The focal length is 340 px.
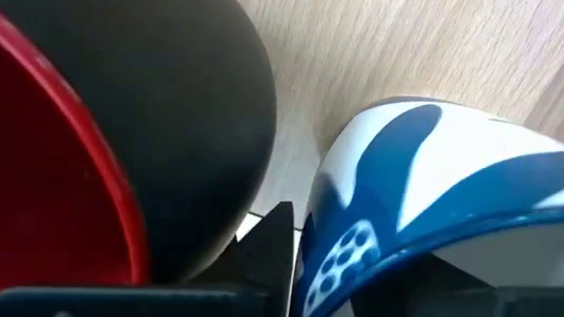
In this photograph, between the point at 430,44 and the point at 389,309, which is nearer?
the point at 389,309

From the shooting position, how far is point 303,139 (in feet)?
0.50

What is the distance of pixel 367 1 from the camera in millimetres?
128

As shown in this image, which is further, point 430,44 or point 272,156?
point 272,156

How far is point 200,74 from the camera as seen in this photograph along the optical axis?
0.07 metres

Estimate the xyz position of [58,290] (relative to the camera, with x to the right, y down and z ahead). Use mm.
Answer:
(-23, 14, 35)

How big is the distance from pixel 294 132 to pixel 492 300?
0.12 metres

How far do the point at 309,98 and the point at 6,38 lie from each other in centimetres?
11.4

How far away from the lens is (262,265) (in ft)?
0.21

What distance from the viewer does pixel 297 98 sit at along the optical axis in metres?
0.15

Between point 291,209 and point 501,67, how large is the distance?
0.10m

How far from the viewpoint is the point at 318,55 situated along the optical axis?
0.14m

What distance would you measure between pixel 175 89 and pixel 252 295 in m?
0.04

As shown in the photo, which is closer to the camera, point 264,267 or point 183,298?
point 183,298

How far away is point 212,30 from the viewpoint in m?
0.08

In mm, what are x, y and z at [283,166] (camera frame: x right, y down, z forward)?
(1, 4, 159)

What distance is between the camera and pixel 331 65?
13.9 cm
